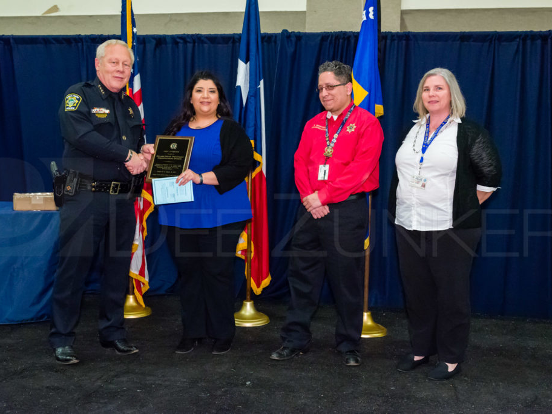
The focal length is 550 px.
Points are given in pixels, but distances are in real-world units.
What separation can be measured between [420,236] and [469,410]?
804mm

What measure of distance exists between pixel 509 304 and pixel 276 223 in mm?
1907

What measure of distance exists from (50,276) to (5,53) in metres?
2.16

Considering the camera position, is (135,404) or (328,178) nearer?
(135,404)

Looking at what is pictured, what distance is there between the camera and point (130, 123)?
9.96 feet

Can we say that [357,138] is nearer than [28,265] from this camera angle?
Yes

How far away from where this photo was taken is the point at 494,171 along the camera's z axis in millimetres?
2591

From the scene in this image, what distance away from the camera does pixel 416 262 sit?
2.75 m

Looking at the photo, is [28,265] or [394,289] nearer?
[28,265]

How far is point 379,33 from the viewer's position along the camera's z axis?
3586mm

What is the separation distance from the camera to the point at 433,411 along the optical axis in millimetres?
2396

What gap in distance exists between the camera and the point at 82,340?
335cm

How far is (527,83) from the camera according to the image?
4.09m

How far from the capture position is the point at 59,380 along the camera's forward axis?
270 cm

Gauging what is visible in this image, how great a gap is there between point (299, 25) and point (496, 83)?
5.49 feet

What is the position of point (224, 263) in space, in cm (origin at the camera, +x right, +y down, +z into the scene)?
(-28, 31, 305)

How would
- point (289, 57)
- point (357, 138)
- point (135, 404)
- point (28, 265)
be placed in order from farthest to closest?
point (289, 57), point (28, 265), point (357, 138), point (135, 404)

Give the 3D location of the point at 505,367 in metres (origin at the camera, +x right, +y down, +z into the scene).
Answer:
(1.24, 0.87, 2.98)

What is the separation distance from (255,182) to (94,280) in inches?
70.0

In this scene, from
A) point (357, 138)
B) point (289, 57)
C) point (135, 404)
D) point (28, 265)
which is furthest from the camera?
point (289, 57)

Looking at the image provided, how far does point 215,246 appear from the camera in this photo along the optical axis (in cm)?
298

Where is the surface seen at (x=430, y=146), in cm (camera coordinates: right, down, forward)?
(73, -29, 262)

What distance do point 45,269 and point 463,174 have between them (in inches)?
107
